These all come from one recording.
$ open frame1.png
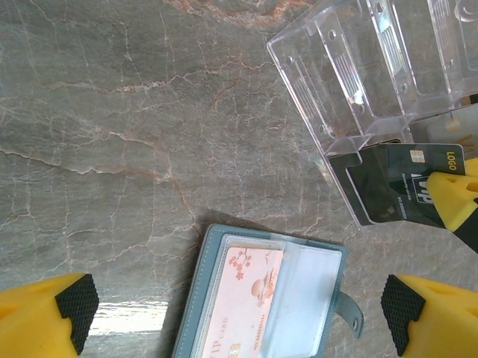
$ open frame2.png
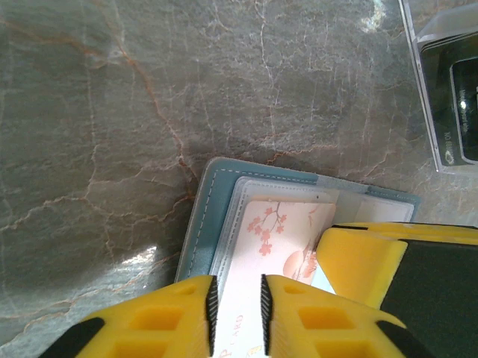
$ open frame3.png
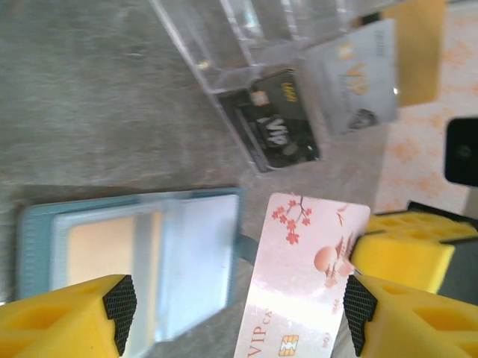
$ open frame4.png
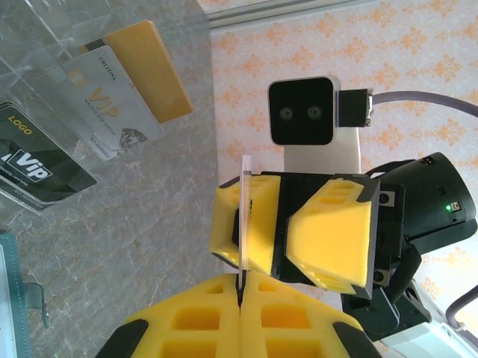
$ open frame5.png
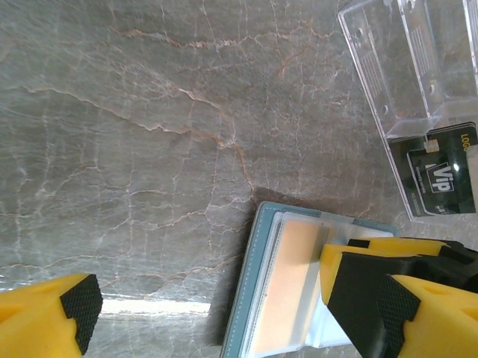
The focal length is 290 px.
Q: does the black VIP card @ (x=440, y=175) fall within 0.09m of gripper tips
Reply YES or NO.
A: NO.
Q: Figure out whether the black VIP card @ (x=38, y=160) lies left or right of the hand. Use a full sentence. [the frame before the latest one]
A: The lateral correction needed for the black VIP card @ (x=38, y=160) is to the left.
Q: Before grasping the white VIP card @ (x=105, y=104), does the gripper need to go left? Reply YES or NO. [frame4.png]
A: YES.
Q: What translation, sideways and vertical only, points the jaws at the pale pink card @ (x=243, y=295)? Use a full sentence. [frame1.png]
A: For a straight-on approach to the pale pink card @ (x=243, y=295), shift the end effector 0.003m right and 0.087m down.
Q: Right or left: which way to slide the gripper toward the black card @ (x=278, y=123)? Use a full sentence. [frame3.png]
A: To bring the tool in line with the black card @ (x=278, y=123), nudge it right.
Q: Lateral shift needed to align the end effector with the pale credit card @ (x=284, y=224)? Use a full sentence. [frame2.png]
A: For the fingers to line up with the pale credit card @ (x=284, y=224), the hand should shift 0.017m right.
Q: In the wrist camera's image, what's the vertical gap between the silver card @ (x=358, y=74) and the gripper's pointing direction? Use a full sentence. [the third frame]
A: To line the gripper up with the silver card @ (x=358, y=74) in its own frame, it must move 0.049m up.
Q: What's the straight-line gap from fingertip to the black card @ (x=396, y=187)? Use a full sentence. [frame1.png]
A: The black card @ (x=396, y=187) is located 0.191m from the end effector's fingertips.
